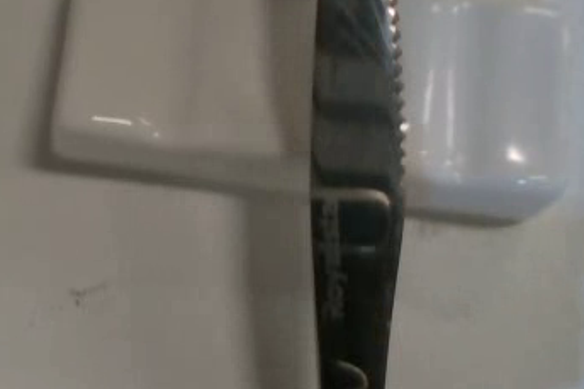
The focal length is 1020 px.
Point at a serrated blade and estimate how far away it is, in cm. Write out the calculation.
Pixel: (355, 67)
Opposite edges: (313, 146), (401, 146)
Apparent size = 401 - 313 = 88 px
Real size ≈ 1.4 cm
Depth = focal length · real size / apparent size = 1020 · 1.4 / 88 = 16.2 cm
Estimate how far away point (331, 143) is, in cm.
17.1
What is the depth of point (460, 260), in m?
0.21
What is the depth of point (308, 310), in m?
0.21
